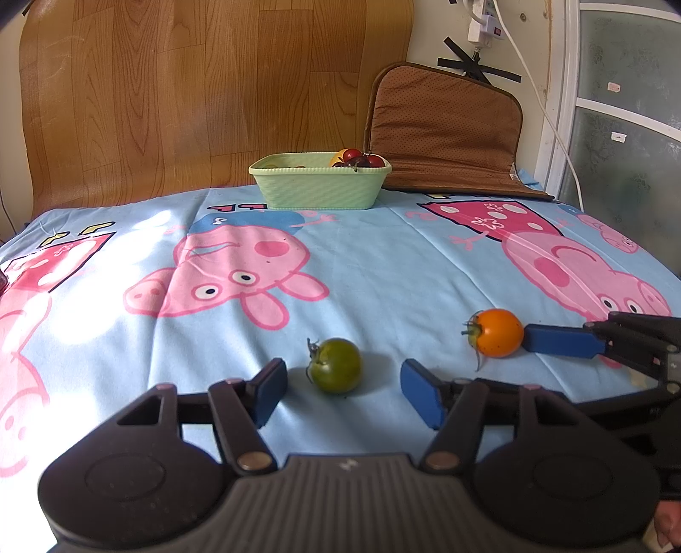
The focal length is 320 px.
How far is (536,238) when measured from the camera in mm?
334

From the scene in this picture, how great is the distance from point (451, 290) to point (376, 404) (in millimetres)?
118

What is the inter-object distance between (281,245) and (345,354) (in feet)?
0.533

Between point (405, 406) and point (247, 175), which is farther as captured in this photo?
point (247, 175)

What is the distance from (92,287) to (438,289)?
29.4 cm

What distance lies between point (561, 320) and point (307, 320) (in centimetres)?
19.6

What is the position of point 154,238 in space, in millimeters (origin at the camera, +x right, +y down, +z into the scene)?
(-210, -59, 293)

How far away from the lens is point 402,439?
13.4 cm

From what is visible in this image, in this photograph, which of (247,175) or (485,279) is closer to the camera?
(485,279)

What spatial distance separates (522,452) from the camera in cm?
5.3

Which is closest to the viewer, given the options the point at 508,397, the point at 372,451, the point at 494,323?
the point at 508,397

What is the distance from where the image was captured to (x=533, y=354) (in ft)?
0.593

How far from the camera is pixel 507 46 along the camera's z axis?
476 millimetres

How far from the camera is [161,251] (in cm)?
26.7

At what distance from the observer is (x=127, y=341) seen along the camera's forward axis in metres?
0.165

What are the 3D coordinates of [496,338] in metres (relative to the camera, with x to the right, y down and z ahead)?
(0.085, 0.026, 0.168)

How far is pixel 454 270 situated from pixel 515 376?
115mm

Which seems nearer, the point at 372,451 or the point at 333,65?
the point at 372,451

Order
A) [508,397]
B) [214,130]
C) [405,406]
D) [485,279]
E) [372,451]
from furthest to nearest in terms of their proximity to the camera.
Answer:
[214,130], [485,279], [405,406], [372,451], [508,397]

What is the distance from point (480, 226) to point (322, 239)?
0.190 meters

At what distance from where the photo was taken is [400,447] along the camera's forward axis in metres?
0.131

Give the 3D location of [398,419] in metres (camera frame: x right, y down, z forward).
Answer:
(0.023, 0.061, 0.143)

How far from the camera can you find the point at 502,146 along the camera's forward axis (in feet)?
1.994
